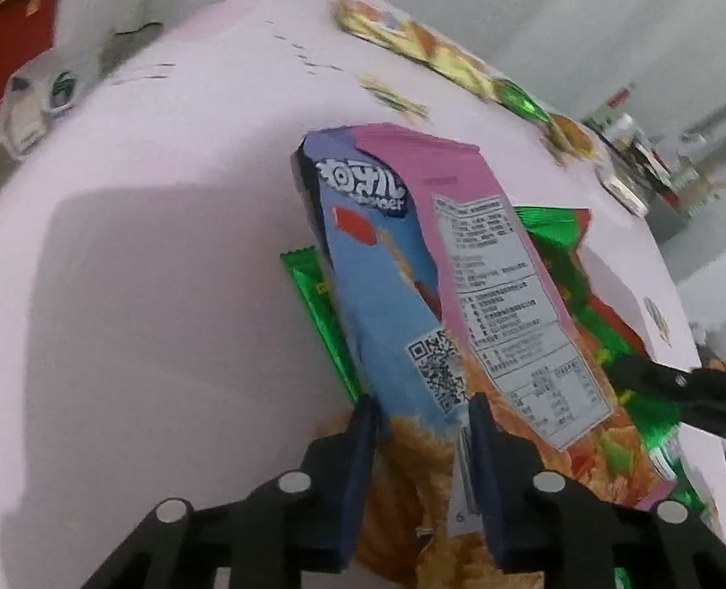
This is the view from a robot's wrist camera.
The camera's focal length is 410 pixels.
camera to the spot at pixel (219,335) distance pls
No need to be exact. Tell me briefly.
Depth: 13 cm.
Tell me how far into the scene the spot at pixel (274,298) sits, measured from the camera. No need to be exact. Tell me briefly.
It's roughly 15 cm from the lens.
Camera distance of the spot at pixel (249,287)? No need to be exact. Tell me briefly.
15 cm.
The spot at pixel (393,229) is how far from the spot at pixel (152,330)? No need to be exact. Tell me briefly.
My estimate is 9 cm.
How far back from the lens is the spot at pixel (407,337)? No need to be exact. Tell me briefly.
Approximately 12 cm.
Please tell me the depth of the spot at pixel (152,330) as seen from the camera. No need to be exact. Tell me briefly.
12 cm.
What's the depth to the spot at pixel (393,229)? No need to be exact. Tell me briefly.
Looks like 14 cm.
